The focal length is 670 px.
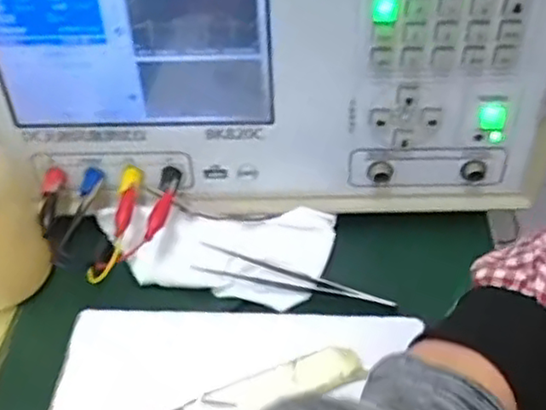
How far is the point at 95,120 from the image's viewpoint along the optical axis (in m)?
0.406

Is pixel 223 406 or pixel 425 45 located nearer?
pixel 223 406

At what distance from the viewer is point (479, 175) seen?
420 mm

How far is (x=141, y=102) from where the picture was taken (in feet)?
1.302

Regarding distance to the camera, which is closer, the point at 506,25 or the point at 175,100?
the point at 506,25

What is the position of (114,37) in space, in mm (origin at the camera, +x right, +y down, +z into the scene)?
(-88, -93, 371)

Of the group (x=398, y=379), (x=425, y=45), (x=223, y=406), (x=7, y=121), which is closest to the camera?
(x=398, y=379)

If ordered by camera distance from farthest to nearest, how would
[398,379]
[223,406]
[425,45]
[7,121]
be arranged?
[7,121] → [425,45] → [223,406] → [398,379]

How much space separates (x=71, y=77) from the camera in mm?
388

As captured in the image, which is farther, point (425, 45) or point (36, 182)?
point (36, 182)

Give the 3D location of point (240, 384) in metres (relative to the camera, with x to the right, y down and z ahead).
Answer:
(-0.016, 0.091, 0.336)

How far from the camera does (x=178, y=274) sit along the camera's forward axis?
409 mm

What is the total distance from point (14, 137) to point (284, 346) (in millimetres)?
210

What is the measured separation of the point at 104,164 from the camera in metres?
0.426

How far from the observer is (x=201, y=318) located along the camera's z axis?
373 millimetres

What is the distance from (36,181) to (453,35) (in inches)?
10.87

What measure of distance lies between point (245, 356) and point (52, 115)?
18.7 cm

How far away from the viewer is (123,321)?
37.4 cm

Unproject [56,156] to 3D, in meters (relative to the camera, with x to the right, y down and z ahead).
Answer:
(-0.137, -0.031, 0.423)

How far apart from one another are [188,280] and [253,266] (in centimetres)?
4.0

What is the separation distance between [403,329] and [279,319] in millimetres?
68

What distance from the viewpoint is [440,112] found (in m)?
0.395

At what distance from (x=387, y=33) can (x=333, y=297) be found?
15.3cm
